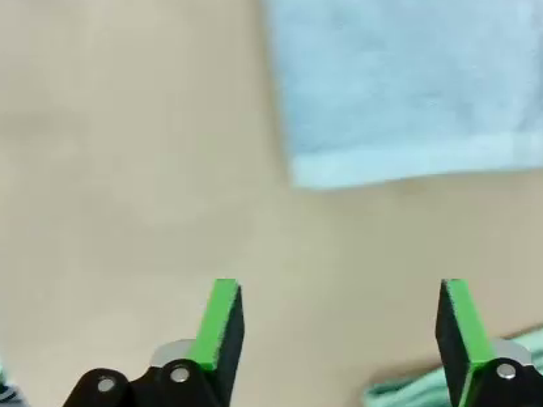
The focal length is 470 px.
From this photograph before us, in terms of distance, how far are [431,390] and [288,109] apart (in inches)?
9.44

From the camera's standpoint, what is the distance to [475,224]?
28.4cm

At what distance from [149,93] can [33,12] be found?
9.8 centimetres

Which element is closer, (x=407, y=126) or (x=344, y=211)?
(x=407, y=126)

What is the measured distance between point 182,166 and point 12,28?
150 mm

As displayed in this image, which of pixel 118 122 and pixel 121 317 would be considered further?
pixel 121 317

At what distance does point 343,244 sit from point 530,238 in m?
0.128

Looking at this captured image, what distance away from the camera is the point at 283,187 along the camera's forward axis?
29.0 cm

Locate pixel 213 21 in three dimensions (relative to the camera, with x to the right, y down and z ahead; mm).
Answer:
(-34, -100, 250)

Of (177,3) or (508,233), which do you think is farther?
(508,233)

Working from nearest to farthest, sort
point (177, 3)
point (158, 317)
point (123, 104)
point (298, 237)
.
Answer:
point (177, 3) < point (123, 104) < point (298, 237) < point (158, 317)

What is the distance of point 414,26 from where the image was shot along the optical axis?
0.236 m

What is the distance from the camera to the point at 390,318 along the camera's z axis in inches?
12.83

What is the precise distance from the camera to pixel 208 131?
0.280 metres

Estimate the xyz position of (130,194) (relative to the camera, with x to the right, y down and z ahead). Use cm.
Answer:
(-9.4, -0.6, 30.8)

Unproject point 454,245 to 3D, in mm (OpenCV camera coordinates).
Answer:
(119, 28, 293)

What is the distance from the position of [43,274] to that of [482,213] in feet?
1.086

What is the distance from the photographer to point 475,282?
11.98 inches

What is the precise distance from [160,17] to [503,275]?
0.911 feet

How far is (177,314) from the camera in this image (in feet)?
1.145

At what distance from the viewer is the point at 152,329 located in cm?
36.0

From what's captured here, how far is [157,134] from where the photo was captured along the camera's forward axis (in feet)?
0.937

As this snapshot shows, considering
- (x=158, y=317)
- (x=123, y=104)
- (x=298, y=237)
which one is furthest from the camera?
(x=158, y=317)
